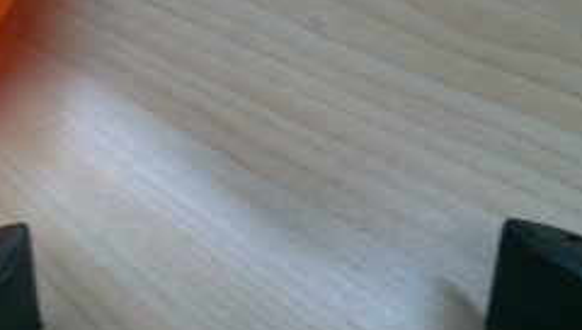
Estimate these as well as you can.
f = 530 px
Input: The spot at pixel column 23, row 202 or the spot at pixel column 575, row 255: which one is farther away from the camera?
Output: The spot at pixel column 23, row 202.
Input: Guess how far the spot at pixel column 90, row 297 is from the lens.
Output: Around 9.6 cm.
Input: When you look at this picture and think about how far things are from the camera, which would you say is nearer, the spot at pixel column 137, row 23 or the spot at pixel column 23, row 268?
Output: The spot at pixel column 23, row 268.
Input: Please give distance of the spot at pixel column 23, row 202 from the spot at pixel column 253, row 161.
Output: Around 5.1 cm.
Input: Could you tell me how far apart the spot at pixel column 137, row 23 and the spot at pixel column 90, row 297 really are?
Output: Around 7.4 cm.
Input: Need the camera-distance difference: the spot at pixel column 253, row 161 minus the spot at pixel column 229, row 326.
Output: Around 2.0 cm.
